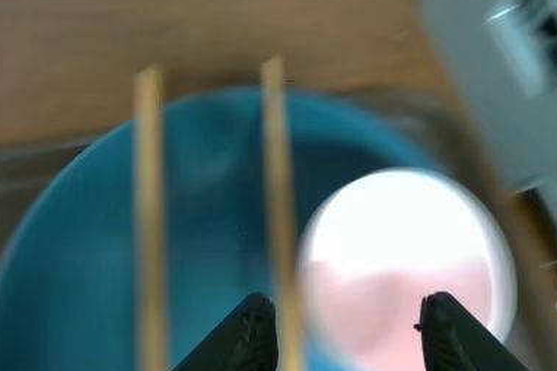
**If the image were cropped to keep only x >= width / 2, would the part of the glossy round dark-blue plate @ column 54, row 365 be cut out?**
yes

**Does the glossy round dark-blue plate @ column 54, row 365 come before or after the image centre in a right-to-left scan?**
after

